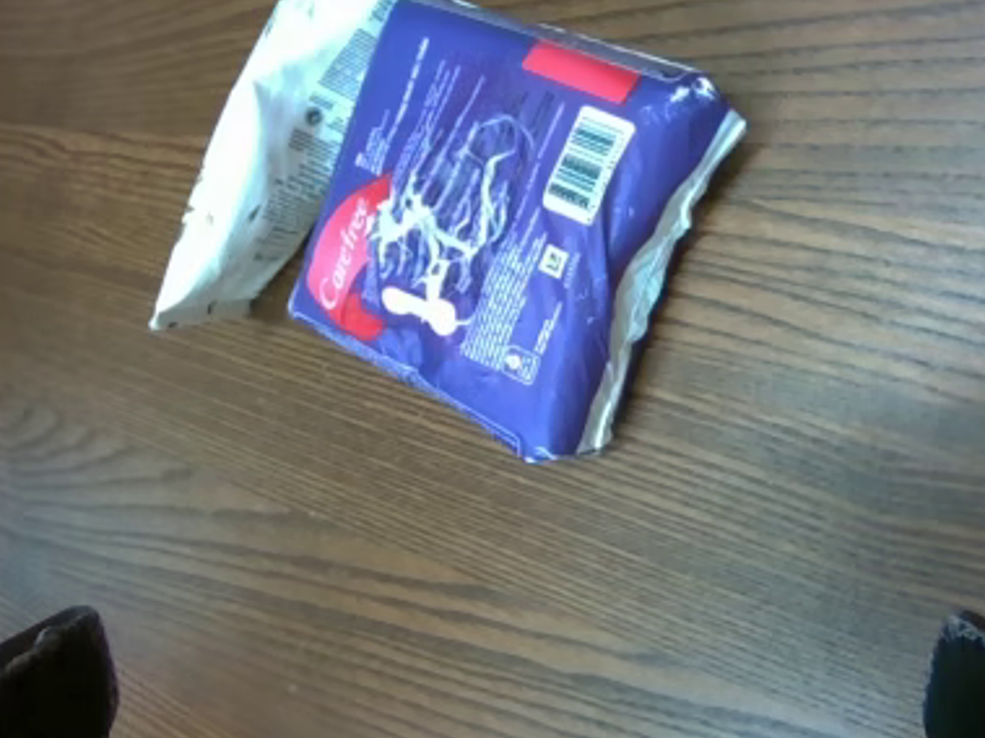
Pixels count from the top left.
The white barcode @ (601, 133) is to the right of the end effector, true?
Yes
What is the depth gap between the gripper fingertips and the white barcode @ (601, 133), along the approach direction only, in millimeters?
185 millimeters
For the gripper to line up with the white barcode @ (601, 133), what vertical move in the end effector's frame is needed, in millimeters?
24 millimeters up
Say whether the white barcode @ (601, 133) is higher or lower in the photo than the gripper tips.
Higher
